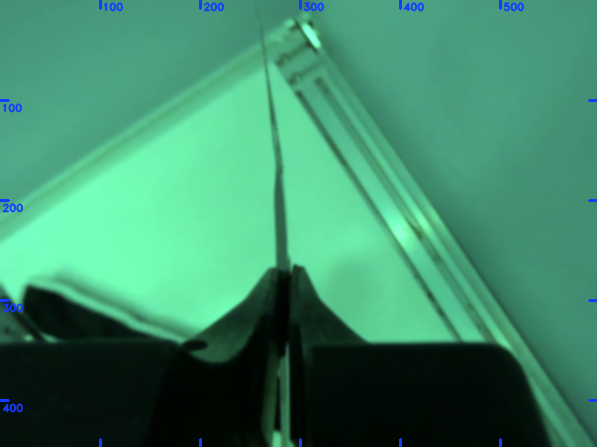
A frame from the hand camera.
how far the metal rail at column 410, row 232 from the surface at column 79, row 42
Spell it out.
Thirty-five centimetres
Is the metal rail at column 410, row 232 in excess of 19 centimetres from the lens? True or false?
True
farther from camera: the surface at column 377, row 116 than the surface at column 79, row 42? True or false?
True
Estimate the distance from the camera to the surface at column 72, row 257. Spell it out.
Forty-two centimetres
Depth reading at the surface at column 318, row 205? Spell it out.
Thirty-nine centimetres
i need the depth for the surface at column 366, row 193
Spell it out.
Thirty-nine centimetres
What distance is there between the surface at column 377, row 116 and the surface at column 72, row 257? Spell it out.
Thirty-eight centimetres
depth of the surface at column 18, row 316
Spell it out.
Forty-one centimetres
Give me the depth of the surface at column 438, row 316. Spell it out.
Thirty-seven centimetres
